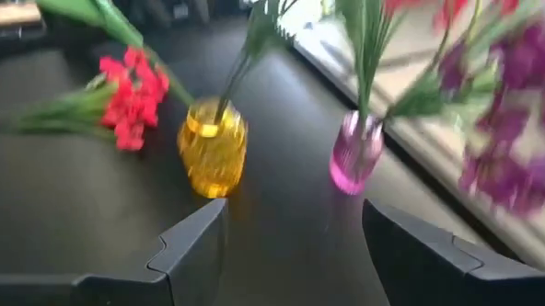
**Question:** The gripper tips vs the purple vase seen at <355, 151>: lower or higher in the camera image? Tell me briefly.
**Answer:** The gripper tips are lower in the camera image.

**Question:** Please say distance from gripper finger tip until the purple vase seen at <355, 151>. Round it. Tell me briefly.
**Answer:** 24 cm away.

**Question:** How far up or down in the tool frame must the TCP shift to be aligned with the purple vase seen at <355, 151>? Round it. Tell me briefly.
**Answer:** It's 5 cm down in the gripper's frame.

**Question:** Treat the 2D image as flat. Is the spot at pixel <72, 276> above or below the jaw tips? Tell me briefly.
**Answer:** The spot at pixel <72, 276> appears below the jaw tips in the 2D image.

